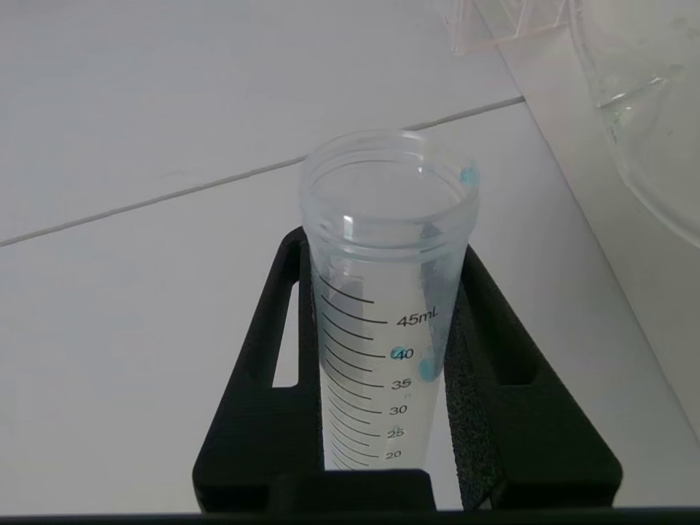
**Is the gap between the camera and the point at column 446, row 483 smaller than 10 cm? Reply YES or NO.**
NO

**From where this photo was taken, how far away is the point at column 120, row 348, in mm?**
381 mm

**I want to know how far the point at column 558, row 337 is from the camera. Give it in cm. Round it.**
32 cm

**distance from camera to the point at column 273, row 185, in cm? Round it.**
40 cm

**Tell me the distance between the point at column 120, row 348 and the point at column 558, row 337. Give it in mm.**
336 mm

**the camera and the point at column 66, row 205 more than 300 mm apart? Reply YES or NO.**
YES

